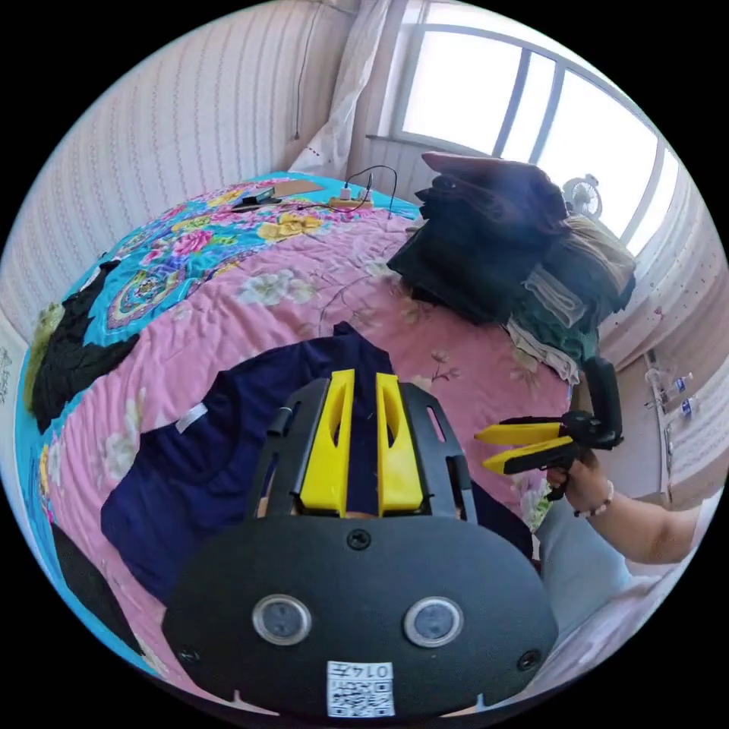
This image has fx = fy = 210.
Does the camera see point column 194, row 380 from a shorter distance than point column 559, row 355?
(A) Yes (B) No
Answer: A
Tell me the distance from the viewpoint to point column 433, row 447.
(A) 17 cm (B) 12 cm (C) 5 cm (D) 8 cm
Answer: D
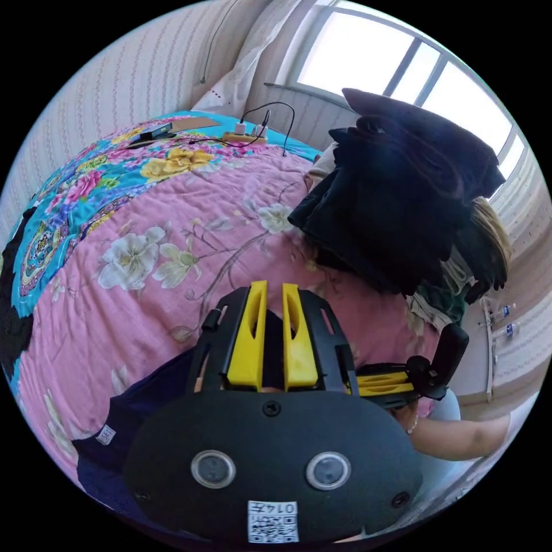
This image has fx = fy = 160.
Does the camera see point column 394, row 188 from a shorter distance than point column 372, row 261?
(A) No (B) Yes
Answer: B
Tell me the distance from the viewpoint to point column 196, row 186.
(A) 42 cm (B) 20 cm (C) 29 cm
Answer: C
